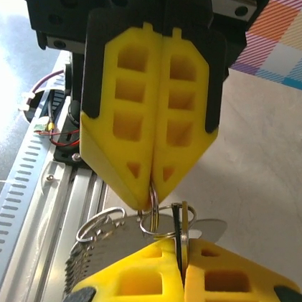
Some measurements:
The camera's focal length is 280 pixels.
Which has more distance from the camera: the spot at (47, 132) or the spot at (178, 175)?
That would be the spot at (47, 132).

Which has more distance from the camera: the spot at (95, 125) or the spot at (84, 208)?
That would be the spot at (84, 208).

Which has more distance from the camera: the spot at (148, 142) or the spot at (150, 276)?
That would be the spot at (148, 142).

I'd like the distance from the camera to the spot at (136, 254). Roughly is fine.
About 8cm.

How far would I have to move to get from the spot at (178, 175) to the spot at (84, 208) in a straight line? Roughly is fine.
About 34cm apart.

